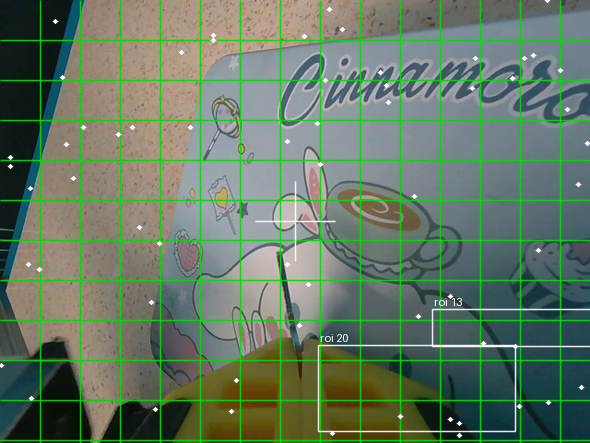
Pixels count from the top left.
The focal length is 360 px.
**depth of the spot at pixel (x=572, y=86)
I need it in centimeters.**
6.7

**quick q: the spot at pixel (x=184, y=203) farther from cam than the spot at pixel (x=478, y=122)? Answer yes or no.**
Yes

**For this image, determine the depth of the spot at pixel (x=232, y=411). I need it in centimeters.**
6.0

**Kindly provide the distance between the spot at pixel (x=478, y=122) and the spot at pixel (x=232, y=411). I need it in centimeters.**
7.5

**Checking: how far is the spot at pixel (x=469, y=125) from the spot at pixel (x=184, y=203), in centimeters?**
10.9

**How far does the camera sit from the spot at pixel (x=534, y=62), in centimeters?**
7.2

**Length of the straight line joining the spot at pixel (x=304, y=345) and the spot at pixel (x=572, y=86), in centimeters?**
7.7

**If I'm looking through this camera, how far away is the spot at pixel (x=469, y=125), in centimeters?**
7.8

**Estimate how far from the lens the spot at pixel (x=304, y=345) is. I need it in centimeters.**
8.6

